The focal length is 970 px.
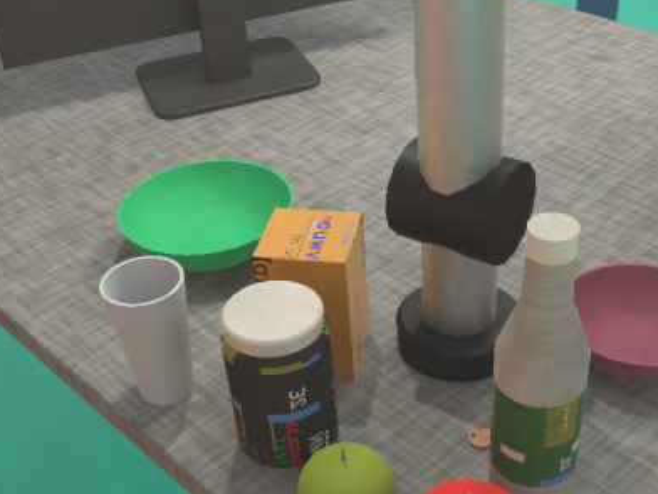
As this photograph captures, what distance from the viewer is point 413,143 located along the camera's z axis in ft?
2.45

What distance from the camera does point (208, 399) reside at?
0.80m

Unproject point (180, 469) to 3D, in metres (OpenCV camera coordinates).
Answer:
(-0.115, 0.172, 0.740)

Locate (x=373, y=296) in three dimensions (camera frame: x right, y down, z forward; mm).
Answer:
(41, 46, 896)

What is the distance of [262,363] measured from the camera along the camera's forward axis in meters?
0.66

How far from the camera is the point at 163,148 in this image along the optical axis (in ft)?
3.81

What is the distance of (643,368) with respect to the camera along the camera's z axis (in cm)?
73.6

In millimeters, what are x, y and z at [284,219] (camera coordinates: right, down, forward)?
(-36, -22, 787)

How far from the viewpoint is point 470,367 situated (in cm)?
77.7

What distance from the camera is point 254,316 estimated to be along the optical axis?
677mm

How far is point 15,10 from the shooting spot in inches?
45.92

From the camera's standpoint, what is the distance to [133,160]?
1142mm
